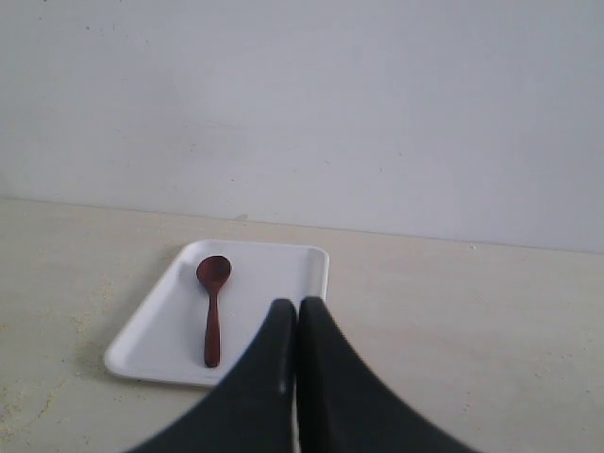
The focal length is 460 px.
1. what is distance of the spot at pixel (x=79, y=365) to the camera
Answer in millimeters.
432 mm
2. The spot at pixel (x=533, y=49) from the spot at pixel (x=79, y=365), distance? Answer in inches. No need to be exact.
23 in
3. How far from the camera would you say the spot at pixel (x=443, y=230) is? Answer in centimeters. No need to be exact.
68 cm
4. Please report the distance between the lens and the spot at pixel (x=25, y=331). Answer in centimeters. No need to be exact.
47 cm
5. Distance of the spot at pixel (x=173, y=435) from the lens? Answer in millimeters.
62 mm
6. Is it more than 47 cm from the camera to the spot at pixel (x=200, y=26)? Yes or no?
Yes
